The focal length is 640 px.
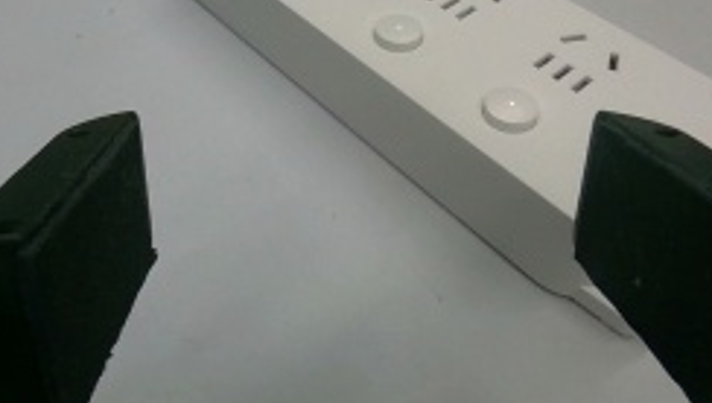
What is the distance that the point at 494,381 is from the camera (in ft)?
0.52

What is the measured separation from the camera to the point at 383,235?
18.4cm

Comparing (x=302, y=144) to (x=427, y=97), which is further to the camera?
(x=302, y=144)

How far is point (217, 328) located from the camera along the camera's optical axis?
0.17 meters

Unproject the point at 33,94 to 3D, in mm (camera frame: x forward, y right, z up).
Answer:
(217, -115, 38)

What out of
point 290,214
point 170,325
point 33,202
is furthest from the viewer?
point 290,214

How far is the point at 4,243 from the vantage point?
6.8 centimetres

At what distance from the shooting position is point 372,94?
18.7 cm

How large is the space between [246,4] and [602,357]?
0.16 meters

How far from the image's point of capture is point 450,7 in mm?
197

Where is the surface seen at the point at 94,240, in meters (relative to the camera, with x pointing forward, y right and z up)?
(0.084, -0.035, -0.005)

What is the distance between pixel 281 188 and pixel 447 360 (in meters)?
0.07

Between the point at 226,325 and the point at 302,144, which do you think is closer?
the point at 226,325

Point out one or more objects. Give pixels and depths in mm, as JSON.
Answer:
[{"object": "strip", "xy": [462, 51], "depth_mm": 184}]

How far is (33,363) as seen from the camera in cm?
7.2

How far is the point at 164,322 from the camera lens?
16.7 centimetres

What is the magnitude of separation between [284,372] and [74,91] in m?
0.13

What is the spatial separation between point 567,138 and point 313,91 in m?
0.09
